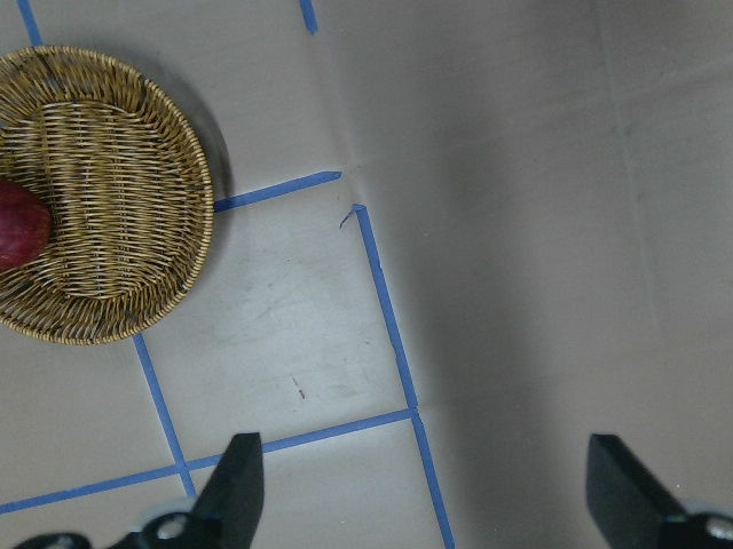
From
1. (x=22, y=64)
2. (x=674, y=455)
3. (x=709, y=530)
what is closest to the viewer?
(x=709, y=530)

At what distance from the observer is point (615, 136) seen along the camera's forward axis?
0.464 m

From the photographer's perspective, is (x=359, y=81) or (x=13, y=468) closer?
(x=359, y=81)

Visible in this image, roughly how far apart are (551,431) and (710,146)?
0.294 metres

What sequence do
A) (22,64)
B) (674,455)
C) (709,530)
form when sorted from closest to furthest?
(709,530)
(22,64)
(674,455)

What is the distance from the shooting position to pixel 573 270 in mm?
480

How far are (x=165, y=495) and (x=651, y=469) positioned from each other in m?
0.470

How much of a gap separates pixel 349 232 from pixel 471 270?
0.115 meters

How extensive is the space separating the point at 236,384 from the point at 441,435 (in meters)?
0.200

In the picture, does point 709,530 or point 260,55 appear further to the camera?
point 260,55

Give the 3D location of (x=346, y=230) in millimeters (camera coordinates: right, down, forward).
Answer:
(-23, -39, 478)

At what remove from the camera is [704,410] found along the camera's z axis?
0.498 m

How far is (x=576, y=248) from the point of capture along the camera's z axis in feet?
1.568

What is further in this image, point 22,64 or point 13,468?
point 13,468

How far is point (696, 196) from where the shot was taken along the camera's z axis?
0.471 metres

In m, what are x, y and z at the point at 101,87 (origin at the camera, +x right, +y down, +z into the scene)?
(-0.229, -0.158, 0.449)

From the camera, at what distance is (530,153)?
1.532 ft

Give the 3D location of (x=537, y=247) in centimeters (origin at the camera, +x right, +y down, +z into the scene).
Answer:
(15.0, -2.3, 47.8)

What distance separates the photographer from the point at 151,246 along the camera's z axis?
1.568ft

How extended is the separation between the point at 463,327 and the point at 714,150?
0.271m

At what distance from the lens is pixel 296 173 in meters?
0.472

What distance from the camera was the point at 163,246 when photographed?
47.7cm

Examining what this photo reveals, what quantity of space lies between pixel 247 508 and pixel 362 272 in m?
0.356
